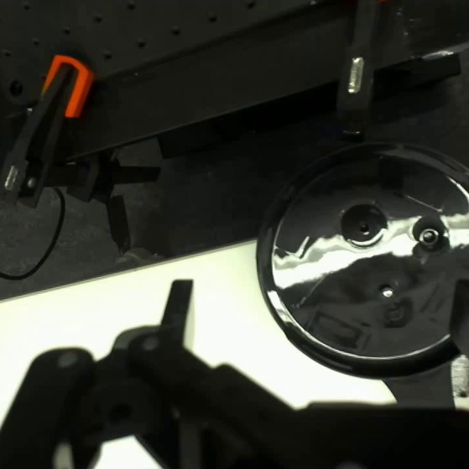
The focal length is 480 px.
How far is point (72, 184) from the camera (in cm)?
38.4
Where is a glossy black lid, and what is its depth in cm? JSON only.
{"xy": [384, 225], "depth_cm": 24.0}
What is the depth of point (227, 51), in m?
0.300
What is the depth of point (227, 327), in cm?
28.8
